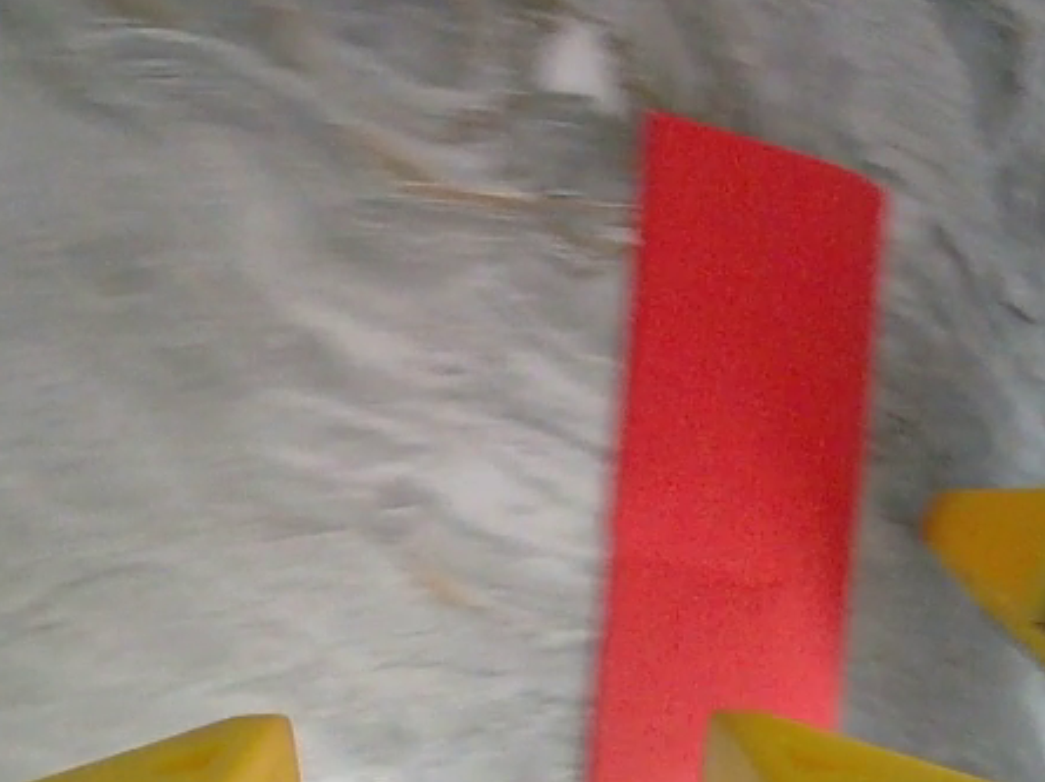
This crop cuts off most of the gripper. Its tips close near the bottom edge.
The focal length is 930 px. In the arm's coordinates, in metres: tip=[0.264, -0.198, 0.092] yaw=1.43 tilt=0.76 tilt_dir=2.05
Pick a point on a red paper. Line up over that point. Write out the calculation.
Red paper: pixel (740, 442)
Where the gripper would land: (211, 615)
Offset right in the image ~ 0.139 m
Offset up in the image ~ 0.025 m
Image right, in the arm's axes = (cos(yaw), sin(yaw)) = (cos(1.43), sin(1.43)) = (0.140, 0.990)
Image up, in the arm's axes = (-sin(yaw), cos(yaw)) = (-0.990, 0.140)
Move = offset right * image right + offset up * image up = 0.139 * (0.140, 0.990) + 0.025 * (-0.990, 0.140) = (-0.005, 0.141) m
Target = tip + move = (0.264, -0.198) + (-0.005, 0.141) = (0.259, -0.057) m
Length of the move = sqrt((-0.005)**2 + 0.141**2) = 0.141 m
Lined up to begin with (within 0.02 m)? 0.141 >= 0.02, so no
